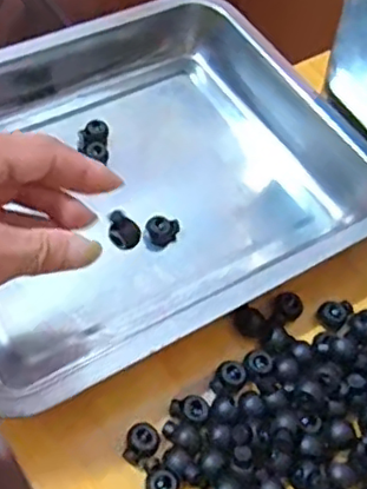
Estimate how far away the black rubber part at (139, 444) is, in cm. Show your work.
Edge pixels: (138, 422), (138, 465)
True size ≈ 2.4 cm
Size in pixels = 465 - 422 = 43 px
Focal length ≈ 680 px
Distance = focal length · true size / size in pixels = 680 · 2.4 / 43 = 38.0 cm
